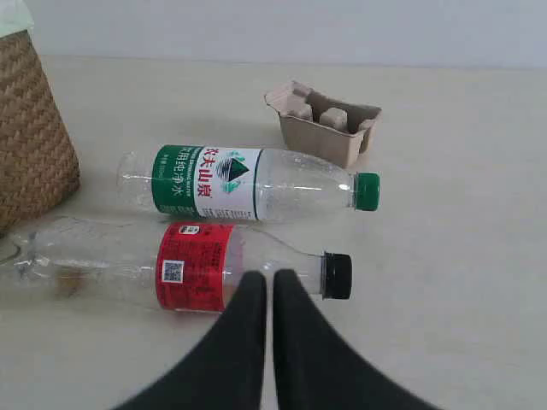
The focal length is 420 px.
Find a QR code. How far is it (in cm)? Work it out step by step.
Position in the image: (173, 272)
Opposite edges: (171, 282), (173, 260)
Size in the image = sqrt((173 - 171)**2 + (282 - 260)**2) = 22 px
True size ~ 1.5 cm
Distance = focal length * true size / size in the image = 420 * 1.5 / 22 = 28.6 cm
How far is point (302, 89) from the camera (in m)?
0.484
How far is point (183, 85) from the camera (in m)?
0.628
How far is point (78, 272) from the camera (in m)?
0.322
